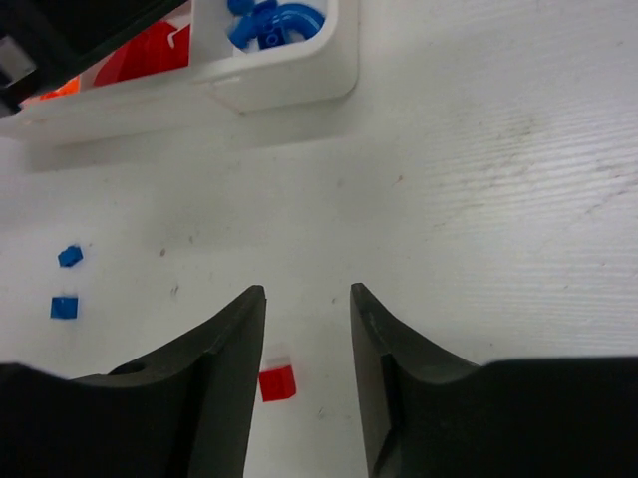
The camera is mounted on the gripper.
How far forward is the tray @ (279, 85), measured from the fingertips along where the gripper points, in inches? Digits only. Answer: 4.0
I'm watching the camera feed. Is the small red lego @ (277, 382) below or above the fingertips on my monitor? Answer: below
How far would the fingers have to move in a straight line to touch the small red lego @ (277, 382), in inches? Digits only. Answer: 3.4
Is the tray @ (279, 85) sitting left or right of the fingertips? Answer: left
